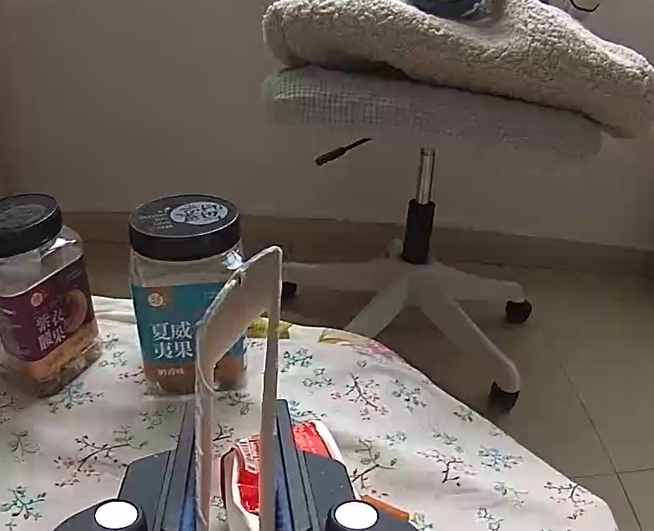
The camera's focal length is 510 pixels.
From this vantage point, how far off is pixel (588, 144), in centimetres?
62 cm
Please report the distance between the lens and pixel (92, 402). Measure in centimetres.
41 cm
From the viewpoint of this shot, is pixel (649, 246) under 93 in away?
yes
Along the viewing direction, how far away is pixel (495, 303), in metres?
1.18 m
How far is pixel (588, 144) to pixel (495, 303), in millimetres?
615 mm
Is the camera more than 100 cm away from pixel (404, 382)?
no
